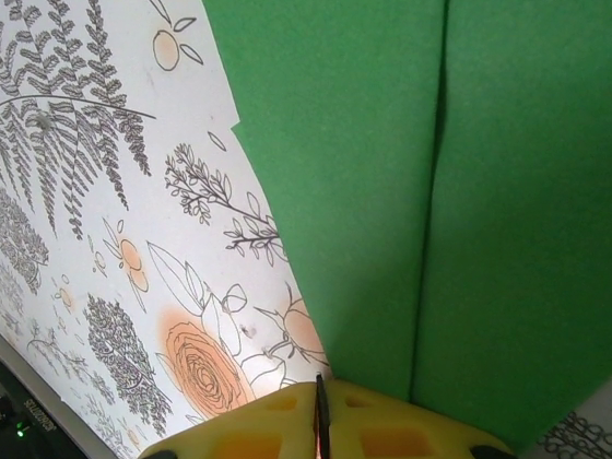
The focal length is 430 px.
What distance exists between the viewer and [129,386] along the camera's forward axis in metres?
0.18

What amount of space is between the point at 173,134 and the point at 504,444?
87mm

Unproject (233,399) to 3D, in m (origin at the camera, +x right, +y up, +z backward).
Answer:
(-0.021, -0.049, -0.122)

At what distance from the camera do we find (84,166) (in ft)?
0.43

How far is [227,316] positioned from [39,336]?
0.20m

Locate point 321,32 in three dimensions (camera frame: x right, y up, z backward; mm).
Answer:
(2, 28, -61)

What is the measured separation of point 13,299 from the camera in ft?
0.85

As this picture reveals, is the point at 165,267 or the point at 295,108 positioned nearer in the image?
the point at 295,108

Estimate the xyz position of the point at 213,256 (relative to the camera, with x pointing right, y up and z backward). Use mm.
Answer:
(-22, -6, -103)

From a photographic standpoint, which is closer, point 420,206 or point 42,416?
point 420,206

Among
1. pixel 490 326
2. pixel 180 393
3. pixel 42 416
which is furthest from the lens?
pixel 42 416

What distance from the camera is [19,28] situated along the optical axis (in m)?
0.13

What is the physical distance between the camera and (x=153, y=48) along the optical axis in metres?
0.09

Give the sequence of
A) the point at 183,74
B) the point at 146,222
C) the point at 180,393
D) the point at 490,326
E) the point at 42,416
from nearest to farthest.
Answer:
1. the point at 490,326
2. the point at 183,74
3. the point at 146,222
4. the point at 180,393
5. the point at 42,416

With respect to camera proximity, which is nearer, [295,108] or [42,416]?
[295,108]

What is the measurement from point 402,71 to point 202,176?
0.176ft

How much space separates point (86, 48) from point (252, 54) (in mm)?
60

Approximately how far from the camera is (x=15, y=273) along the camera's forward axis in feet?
0.76

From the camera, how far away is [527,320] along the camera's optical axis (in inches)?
2.18

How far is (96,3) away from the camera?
9.8 cm

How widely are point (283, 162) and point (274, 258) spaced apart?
2.2cm

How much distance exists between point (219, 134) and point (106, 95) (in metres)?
0.04

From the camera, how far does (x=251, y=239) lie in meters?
0.09
